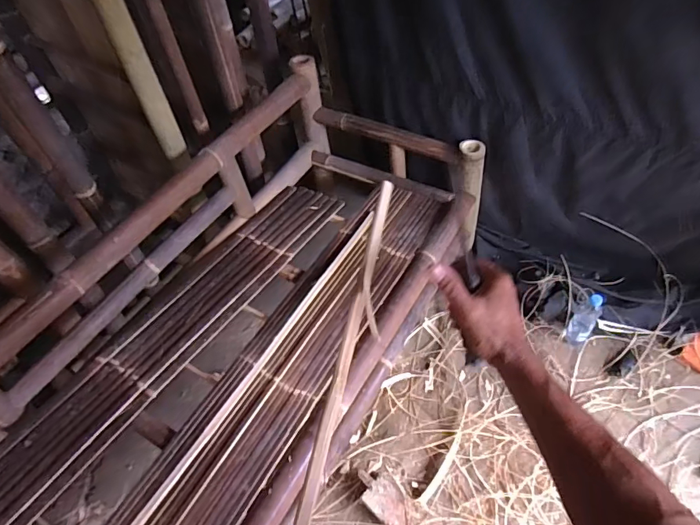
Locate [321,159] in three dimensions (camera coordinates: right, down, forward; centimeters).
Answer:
(-10.2, -38.7, 173.8)

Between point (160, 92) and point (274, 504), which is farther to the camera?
point (160, 92)

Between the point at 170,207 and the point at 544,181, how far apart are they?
3.554ft

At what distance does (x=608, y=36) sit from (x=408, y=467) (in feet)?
4.048

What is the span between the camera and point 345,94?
5.552 feet

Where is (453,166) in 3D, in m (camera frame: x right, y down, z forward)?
(0.331, -0.307, 1.455)

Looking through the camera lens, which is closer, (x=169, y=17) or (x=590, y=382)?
(x=169, y=17)

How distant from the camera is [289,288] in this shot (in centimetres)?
138.1

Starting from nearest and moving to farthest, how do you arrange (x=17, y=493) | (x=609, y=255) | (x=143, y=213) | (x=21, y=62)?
(x=17, y=493) → (x=143, y=213) → (x=609, y=255) → (x=21, y=62)

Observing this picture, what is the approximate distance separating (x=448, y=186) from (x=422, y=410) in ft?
2.352

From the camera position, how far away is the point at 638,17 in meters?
1.008

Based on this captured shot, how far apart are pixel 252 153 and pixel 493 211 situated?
2.879 feet

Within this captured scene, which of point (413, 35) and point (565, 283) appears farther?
point (565, 283)

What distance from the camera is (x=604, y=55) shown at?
1.103 m

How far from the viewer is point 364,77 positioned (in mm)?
1560

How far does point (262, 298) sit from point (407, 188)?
1.996 ft

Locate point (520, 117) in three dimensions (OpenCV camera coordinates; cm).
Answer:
(48.5, -41.4, 129.2)

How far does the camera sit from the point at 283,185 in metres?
1.667

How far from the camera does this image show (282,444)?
3.514 feet

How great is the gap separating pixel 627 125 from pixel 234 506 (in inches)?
52.13

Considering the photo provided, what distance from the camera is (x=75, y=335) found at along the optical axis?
1.176m

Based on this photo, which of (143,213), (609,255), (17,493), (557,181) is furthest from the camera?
(609,255)

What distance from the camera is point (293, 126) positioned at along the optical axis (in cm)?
190.5
